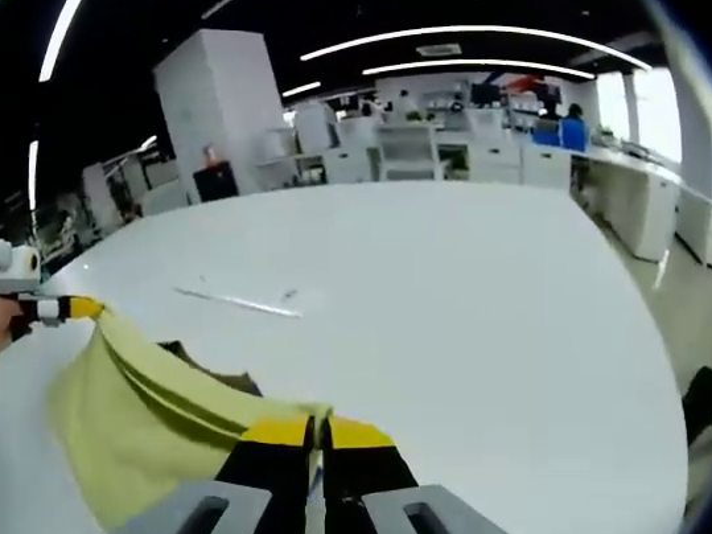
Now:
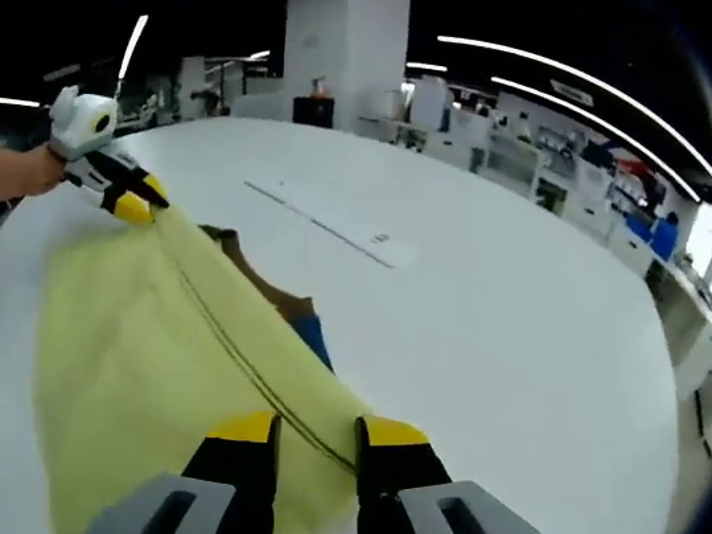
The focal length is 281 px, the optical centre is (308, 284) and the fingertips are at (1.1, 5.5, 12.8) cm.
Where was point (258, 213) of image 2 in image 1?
[194, 315]
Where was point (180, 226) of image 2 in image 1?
[137, 343]
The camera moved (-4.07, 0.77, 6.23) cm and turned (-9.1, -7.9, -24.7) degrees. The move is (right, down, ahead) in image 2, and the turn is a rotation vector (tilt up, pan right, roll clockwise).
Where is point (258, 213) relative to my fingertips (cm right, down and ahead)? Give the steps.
Same point in image 1: (194, 315)
Lens distortion: too large to triangulate
Depth ~ 31.5 cm
Right of the camera ~ -5.9 cm
Down from the camera ~ -8.3 cm
Offset = (right, down, depth) - fingertips = (-5.9, -8.3, 31.5) - (1.1, 5.5, 12.8) = (-7.0, -13.8, 18.7) cm
Between the fingers? no
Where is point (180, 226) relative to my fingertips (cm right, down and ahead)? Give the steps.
Same point in image 1: (137, 343)
Lens distortion: too large to triangulate
Depth ~ 25.3 cm
Right of the camera ~ -12.7 cm
Down from the camera ~ -5.8 cm
Offset = (right, down, depth) - fingertips = (-12.7, -5.8, 25.3) - (1.1, 5.5, 12.8) = (-13.8, -11.3, 12.5) cm
Between the fingers? no
